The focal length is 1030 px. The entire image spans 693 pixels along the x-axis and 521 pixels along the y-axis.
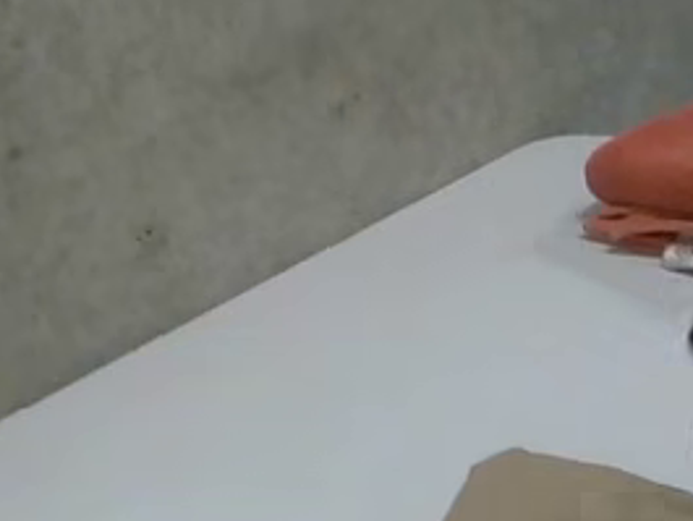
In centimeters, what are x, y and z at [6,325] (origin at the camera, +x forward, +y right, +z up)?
(70.5, -23.4, -4.4)

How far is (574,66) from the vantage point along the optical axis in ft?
3.431

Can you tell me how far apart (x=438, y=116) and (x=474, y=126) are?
1.99 inches

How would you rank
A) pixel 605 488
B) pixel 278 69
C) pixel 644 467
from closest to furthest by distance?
pixel 605 488 < pixel 644 467 < pixel 278 69

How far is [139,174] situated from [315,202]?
165 mm

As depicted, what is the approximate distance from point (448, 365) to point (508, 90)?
45.0 centimetres

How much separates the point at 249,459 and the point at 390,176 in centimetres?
39.6

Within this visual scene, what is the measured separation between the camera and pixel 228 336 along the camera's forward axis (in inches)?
29.38

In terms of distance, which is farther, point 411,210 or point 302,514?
point 411,210

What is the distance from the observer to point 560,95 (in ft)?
3.401

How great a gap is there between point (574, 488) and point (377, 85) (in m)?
0.545

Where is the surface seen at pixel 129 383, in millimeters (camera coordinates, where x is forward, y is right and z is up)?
(710, -149, -84)

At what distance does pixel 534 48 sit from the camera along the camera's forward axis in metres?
1.005

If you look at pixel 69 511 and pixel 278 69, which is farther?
pixel 278 69

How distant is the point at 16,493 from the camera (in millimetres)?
603

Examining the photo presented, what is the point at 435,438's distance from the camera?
0.540 metres

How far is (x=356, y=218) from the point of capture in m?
0.889

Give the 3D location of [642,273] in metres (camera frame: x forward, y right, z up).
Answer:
(0.661, 0.189, -0.008)

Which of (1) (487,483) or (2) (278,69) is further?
(2) (278,69)

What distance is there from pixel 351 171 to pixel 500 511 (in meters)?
0.513

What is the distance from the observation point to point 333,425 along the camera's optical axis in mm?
582

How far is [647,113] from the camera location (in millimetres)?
1132

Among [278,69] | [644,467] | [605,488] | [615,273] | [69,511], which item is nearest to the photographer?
[605,488]
